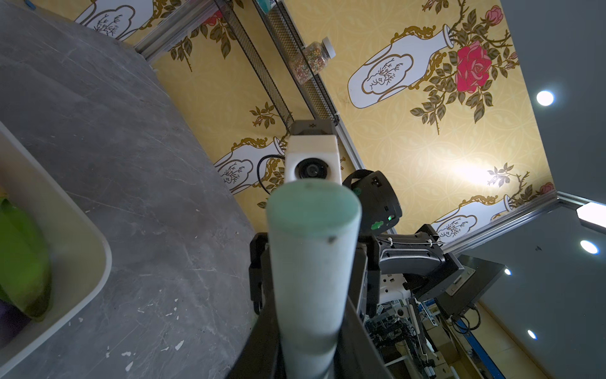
* **true distance the spot at (320,141) to the spot at (123,300):** 13.5 inches.
* **sensor-to-spot at (123,300) distance:** 11.2 inches.
* **closest between the spot at (160,350) and the spot at (202,360):** The spot at (160,350).
* **the spot at (320,141) camera depth:** 4.9 inches.
* **depth of the spot at (526,153):** 27.2 inches.
* **nearer of the spot at (88,361) and the spot at (174,32):** The spot at (88,361).
* **range the spot at (160,350) to the spot at (88,361):** 3.3 inches.
